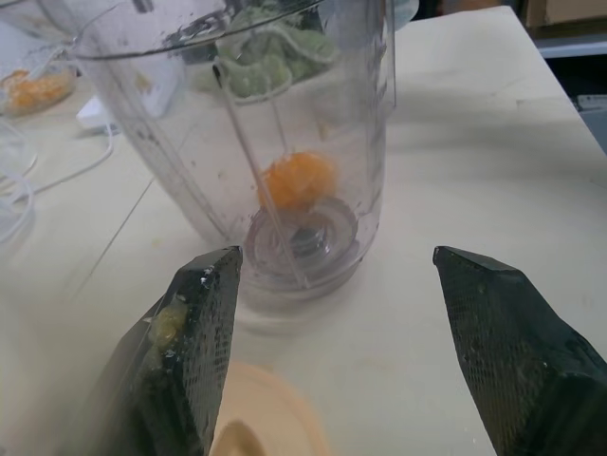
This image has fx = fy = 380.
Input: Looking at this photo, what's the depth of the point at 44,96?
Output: 57.7 cm
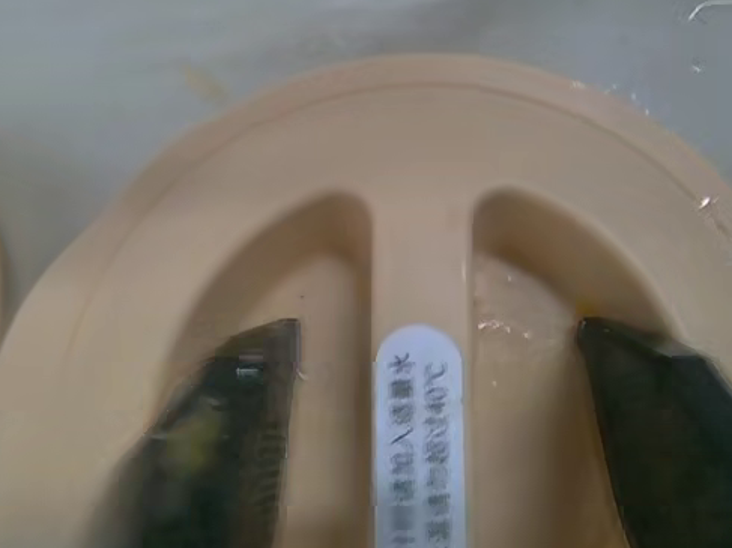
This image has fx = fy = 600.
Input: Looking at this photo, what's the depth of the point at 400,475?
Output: 7.8 cm
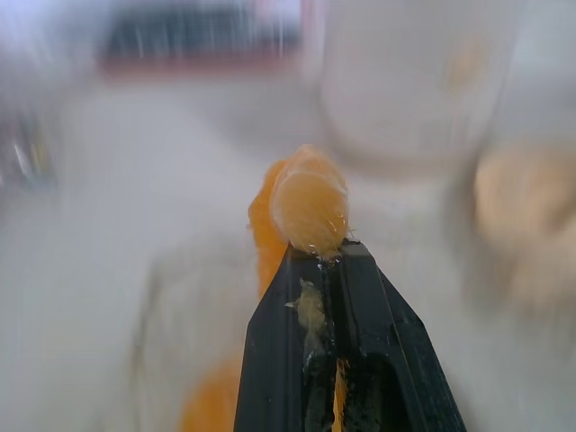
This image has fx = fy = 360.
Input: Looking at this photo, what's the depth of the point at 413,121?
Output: 23.1 cm
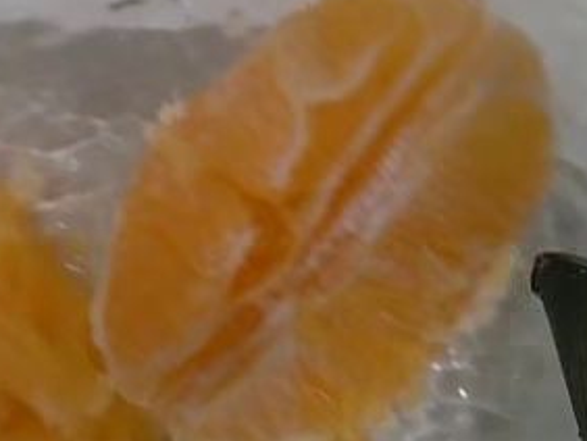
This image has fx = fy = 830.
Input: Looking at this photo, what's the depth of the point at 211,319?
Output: 10.1 cm
